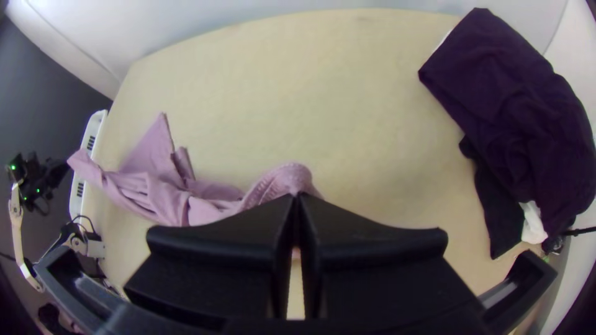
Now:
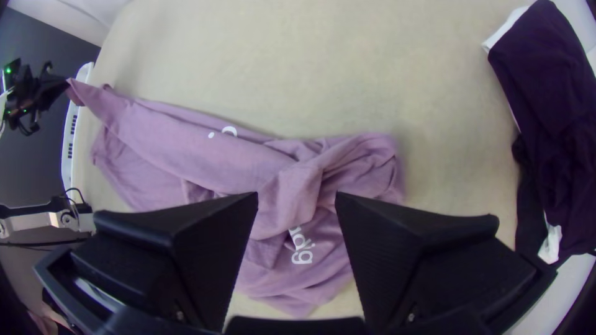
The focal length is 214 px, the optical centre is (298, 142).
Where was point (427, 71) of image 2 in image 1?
[371, 102]
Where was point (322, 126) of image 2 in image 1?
[293, 153]
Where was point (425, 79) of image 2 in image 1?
[370, 109]
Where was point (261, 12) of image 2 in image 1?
[249, 74]
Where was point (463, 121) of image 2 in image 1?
[405, 134]
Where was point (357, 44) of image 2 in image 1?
[317, 91]
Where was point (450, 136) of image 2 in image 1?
[394, 148]
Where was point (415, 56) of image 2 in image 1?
[361, 93]
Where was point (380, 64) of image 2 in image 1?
[334, 104]
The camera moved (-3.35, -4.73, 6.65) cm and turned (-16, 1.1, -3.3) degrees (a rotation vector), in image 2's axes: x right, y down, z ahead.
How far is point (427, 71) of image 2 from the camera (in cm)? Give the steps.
Match in image 1: (371, 102)
Lens distortion: too large to triangulate
Depth ≈ 17.8 cm
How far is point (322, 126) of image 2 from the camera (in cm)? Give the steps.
Match in image 1: (293, 153)
Lens distortion: small
Without the rotation = (293, 153) rotated by (16, -1.1, 3.3) degrees = (290, 92)
Disparity in y = 92 - 126 = -34 px
Pixels from centre = 92 - 142 = -50 px
Depth = (focal length · move down - pixels from centre · move ahead) / disparity = (214 · (-4.73) - (-50) · 6.65) / (-34) = (-1012.22 - (-332.5)) / (-34) = -679.72 / (-34) = 20.0 cm
